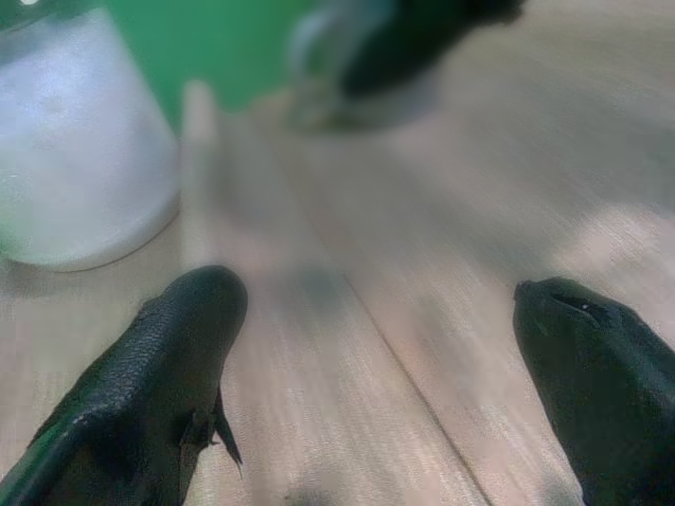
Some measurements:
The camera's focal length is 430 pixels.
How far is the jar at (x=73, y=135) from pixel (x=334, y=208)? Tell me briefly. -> Just about 130 millimetres.
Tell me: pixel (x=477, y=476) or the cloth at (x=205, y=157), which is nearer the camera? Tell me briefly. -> Closer: pixel (x=477, y=476)
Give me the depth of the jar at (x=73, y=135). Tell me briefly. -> 196 millimetres from the camera.
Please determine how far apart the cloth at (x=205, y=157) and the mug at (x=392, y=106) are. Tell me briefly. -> About 116 millimetres.
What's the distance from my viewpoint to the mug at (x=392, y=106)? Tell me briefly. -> Around 261 millimetres.
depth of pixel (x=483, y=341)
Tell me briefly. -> 176 millimetres from the camera.
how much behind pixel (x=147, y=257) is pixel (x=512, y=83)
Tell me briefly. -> 56 millimetres farther.
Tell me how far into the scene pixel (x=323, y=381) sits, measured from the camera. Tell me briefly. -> Around 176 millimetres.
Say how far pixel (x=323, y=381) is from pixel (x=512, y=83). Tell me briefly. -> Roughly 244 millimetres.
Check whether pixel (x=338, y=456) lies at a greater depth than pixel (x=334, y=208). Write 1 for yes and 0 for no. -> 0
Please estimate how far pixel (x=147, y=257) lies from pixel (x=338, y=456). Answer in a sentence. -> It comes to 153 millimetres.
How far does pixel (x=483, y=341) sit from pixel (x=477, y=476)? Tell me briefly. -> About 52 millimetres, straight-line.
